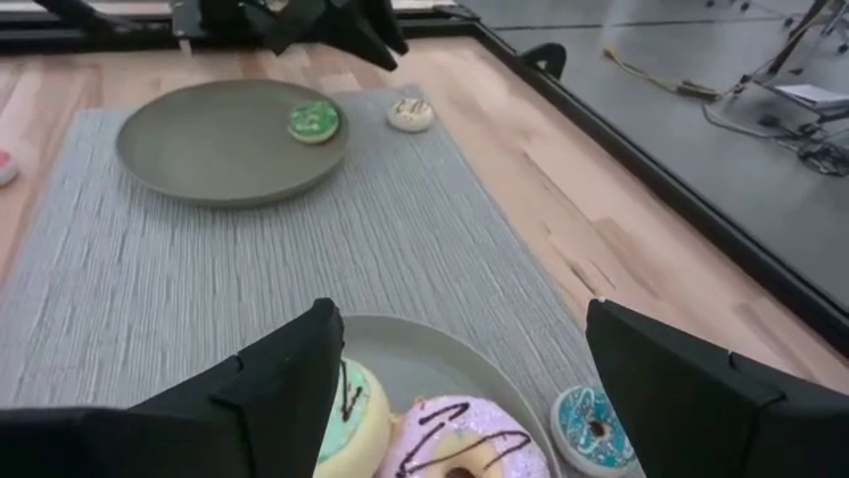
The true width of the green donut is 4.9 cm.
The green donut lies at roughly 41.1 cm from the camera.
